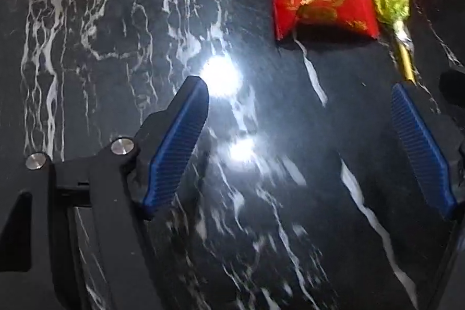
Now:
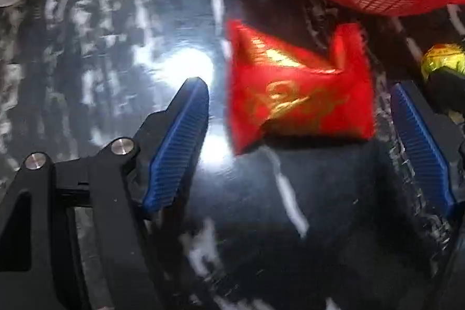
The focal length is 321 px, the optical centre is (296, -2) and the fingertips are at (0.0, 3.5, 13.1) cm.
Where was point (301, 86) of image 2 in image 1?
out of view
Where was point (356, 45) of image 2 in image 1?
out of view
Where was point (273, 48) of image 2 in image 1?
out of view
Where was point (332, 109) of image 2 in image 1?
[344, 1]
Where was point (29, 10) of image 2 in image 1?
out of view
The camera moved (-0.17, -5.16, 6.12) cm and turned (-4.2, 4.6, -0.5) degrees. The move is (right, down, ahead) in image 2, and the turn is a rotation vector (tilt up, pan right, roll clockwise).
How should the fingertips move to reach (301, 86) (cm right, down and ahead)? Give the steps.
Same point in image 1: out of view, so can't triangulate
Depth by eye ≈ 10.9 cm
Right of the camera = (x − centre x) × depth ÷ focal length = (301 − 296) × 10.9 ÷ 321 = 0.2 cm
Down from the camera = (y − centre y) × depth ÷ focal length = (86 − (-2)) × 10.9 ÷ 321 = 3.0 cm
Offset = (right, down, depth) − fingertips = (0.2, 3.0, 10.9) − (0.0, 3.5, 13.1) = (0.2, -0.5, -2.2) cm
Between the fingers? yes
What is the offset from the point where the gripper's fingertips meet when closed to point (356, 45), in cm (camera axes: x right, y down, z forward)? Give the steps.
Same point in image 1: out of view, so can't triangulate
Depth by eye ≈ 13.0 cm
Right of the camera = (x − centre x) × depth ÷ focal length = (356 − 296) × 13.0 ÷ 321 = 2.4 cm
Down from the camera = (y − centre y) × depth ÷ focal length = (45 − (-2)) × 13.0 ÷ 321 = 1.9 cm
Offset = (right, down, depth) − fingertips = (2.4, 1.9, 13.0) − (0.0, 3.5, 13.1) = (2.4, -1.6, -0.1) cm
Between the fingers? maybe
